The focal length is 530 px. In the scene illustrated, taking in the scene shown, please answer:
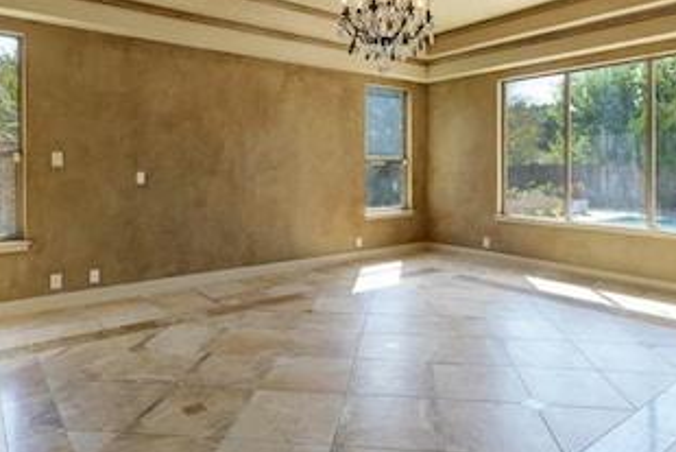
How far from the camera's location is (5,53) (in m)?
4.49

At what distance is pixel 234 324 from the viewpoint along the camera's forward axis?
447cm

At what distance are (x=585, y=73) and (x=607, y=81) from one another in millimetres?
288

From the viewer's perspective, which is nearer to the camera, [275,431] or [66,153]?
[275,431]

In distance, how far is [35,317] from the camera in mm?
4666

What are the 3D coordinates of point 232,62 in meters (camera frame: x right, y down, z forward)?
(-1.18, -1.85, 5.77)

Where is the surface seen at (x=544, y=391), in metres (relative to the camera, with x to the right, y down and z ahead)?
(1.20, 0.94, 3.19)

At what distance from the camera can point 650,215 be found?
18.1 feet

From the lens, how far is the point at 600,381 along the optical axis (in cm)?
332

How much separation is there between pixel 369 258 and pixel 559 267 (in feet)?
7.80

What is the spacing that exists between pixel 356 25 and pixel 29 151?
10.1 feet

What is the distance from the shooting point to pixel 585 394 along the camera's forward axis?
10.3ft

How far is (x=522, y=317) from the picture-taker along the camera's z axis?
460 centimetres

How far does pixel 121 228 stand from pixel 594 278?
5.05 metres

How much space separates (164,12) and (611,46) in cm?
464

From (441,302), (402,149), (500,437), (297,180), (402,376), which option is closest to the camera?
(500,437)

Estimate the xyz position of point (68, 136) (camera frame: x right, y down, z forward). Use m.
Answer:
(-2.44, -0.84, 4.80)

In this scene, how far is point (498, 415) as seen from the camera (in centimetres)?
292

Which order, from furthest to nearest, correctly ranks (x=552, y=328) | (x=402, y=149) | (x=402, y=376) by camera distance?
(x=402, y=149) > (x=552, y=328) > (x=402, y=376)

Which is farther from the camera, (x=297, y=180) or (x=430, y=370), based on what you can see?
(x=297, y=180)

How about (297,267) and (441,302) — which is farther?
(297,267)

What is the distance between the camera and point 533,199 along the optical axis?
669cm

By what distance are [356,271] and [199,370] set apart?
3.15m
